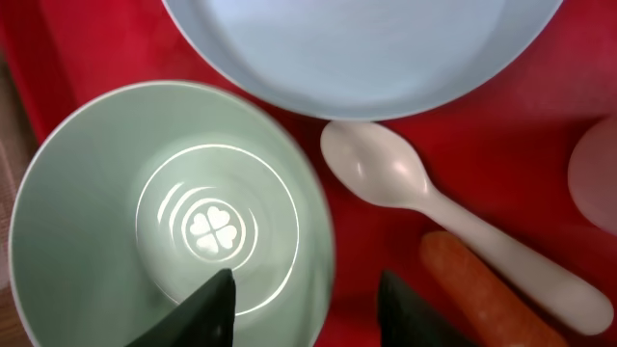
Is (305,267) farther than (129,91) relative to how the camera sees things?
Yes

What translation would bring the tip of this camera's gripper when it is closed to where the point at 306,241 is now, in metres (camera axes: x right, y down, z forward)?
(-0.001, -0.002, 0.051)

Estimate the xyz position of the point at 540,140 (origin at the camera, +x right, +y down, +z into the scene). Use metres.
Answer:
(0.110, -0.016, 0.148)

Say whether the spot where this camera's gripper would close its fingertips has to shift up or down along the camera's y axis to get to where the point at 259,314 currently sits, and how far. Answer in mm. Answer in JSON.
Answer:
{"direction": "down", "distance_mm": 33}

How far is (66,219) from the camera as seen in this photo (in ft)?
0.415

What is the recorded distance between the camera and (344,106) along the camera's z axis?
0.475 feet

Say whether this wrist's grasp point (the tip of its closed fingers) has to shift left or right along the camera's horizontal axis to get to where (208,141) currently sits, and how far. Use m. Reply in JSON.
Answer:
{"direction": "left", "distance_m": 0.047}

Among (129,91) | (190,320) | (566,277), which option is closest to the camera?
(190,320)

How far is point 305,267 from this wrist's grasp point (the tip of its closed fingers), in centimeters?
4.8

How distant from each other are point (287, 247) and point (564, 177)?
5.37 inches

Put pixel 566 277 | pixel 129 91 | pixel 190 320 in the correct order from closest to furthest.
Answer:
pixel 190 320, pixel 129 91, pixel 566 277

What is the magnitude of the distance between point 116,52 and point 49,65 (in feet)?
0.109

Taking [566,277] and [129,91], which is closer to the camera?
[129,91]

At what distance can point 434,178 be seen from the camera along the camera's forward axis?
5.95 inches

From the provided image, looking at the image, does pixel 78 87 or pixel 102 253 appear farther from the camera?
pixel 78 87

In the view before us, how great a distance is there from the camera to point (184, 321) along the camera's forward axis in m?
0.063

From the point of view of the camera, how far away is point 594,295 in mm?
142

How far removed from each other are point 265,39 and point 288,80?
2.3 centimetres

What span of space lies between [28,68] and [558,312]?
0.908 feet

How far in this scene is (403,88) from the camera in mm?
144

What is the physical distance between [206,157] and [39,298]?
83mm

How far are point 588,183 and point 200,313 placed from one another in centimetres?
16.0

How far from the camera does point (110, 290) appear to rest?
0.136m

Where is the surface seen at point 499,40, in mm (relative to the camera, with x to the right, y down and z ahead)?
(84, -59, 136)

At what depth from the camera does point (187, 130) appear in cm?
14.4

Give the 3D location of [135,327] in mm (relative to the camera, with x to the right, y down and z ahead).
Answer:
(-77, 67, 136)

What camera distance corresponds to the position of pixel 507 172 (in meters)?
0.149
